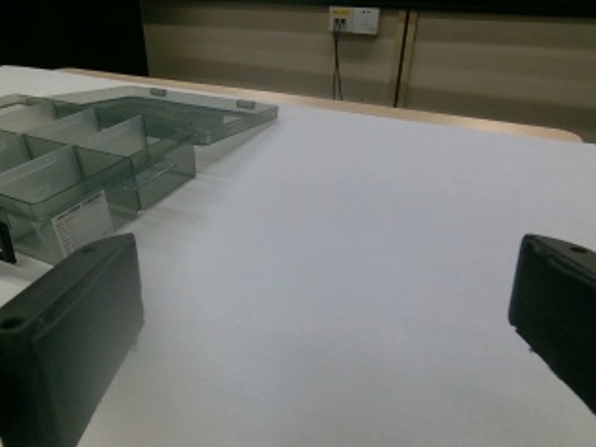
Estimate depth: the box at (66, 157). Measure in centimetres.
25.0 cm

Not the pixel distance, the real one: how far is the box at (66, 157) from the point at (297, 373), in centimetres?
19.7 cm

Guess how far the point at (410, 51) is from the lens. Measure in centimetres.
142.8 cm

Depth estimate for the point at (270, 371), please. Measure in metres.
0.164 m

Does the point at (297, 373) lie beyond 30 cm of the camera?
No

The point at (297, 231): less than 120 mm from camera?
No

